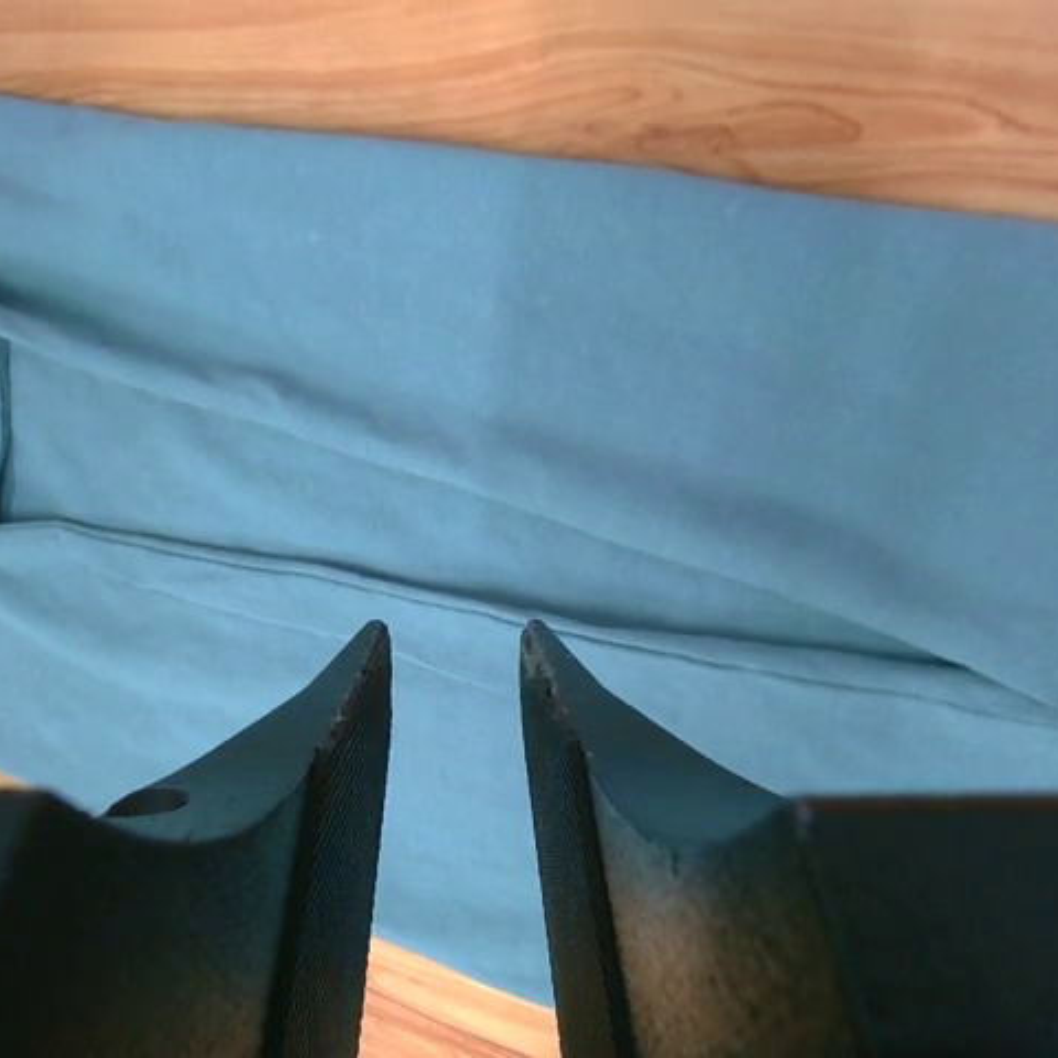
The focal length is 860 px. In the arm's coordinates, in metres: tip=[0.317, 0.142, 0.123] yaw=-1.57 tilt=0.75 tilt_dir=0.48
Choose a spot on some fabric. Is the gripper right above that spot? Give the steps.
Fabric: pixel (146, 406)
Going straight down, the gripper lands at: (604, 522)
Offset right in the picture ≈ -0.165 m
Offset up in the picture ≈ 0.029 m
Picture right, in the arm's axes = (cos(yaw), sin(yaw)) = (cos(-1.57), sin(-1.57)) = (0.001, -1.000)
Picture up, in the arm's axes = (-sin(yaw), cos(yaw)) = (1.000, 0.001)
Move = offset right × picture right + offset up × picture up = -0.165 × (0.001, -1.000) + 0.029 × (1.000, 0.001) = (0.029, 0.165) m
New position = tip + move = (0.317, 0.142) + (0.029, 0.165) = (0.346, 0.307) m
Length of the move = √(0.029² + 0.165²) = 0.168 m
Lined up (within 0.02 m)? 0.168 ≥ 0.02, so no
